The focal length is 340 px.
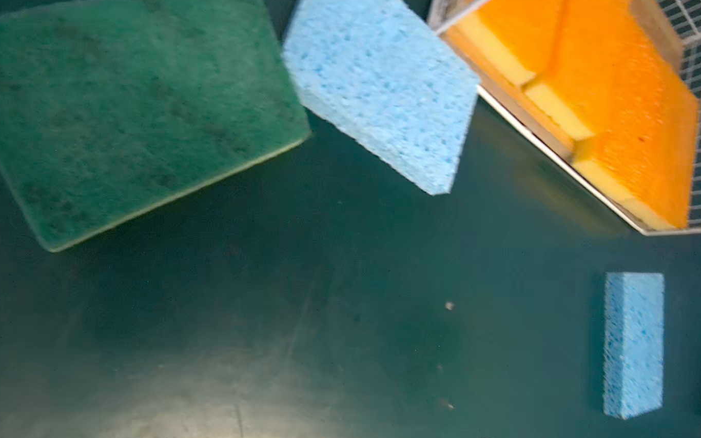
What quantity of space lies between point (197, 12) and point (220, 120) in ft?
0.133

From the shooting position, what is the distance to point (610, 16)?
10.81 inches

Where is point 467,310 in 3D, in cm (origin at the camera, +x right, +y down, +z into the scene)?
(7.6, 5.8, 23.8)

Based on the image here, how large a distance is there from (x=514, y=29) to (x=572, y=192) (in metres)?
0.150

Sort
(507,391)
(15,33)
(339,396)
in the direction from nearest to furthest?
(15,33) → (339,396) → (507,391)

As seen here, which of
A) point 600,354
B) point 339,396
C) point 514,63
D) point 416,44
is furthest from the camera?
point 600,354

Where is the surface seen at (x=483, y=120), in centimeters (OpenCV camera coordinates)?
(8.8, -6.1, 25.4)

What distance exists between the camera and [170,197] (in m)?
0.129

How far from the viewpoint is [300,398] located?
6.69 inches

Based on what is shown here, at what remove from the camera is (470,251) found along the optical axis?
0.794 ft

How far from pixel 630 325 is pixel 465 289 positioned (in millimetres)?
191

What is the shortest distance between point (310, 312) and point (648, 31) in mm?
401

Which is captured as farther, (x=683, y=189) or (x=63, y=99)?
(x=683, y=189)

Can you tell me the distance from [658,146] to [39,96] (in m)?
0.399

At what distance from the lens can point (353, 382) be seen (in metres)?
0.188

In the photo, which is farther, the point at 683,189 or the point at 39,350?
the point at 683,189

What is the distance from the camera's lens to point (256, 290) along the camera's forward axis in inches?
6.34

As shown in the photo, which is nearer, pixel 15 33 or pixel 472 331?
pixel 15 33

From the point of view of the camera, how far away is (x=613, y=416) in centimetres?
32.0

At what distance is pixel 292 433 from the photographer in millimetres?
166

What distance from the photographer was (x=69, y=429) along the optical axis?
116 mm

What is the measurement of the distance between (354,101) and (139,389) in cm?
15.9

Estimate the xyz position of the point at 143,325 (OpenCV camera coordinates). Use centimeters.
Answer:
(-8.8, 4.2, 13.4)
